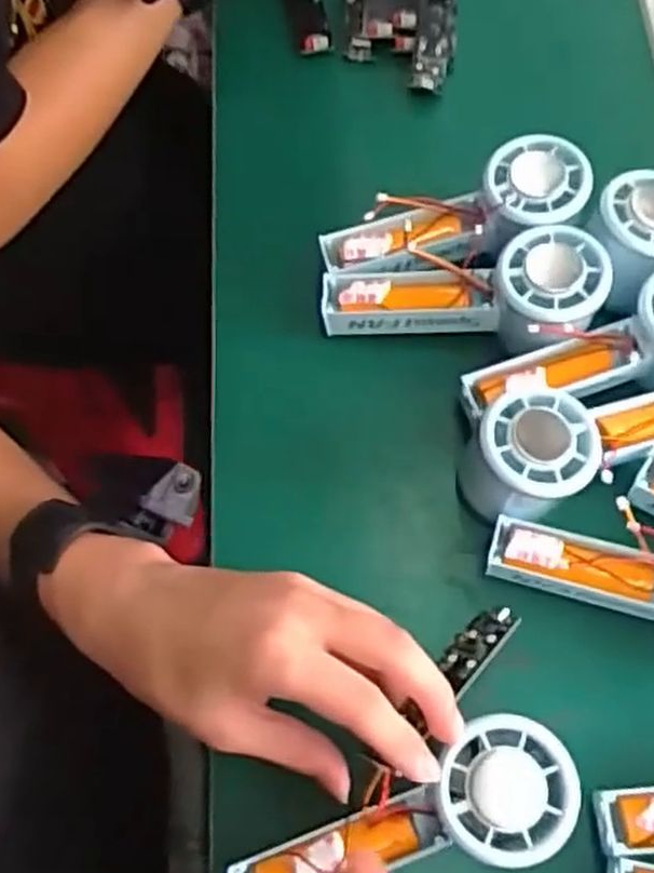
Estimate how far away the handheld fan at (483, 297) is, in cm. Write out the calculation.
Edge pixels: (324, 332), (611, 272)
Real size ≈ 16.0 cm
Size in the image = √((611 - 324)² + (332 - 272)²) = 293 px
Focal length ≈ 820 px
Depth = focal length × real size / size in the image = 820 × 16.0 / 293 = 44.8 cm
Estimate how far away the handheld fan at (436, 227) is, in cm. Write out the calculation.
Edge pixels: (324, 270), (590, 163)
Real size ≈ 16.2 cm
Size in the image = √((590 - 324)² + (270 - 163)²) = 287 px
Depth = focal length × real size / size in the image = 820 × 16.2 / 287 = 46.3 cm
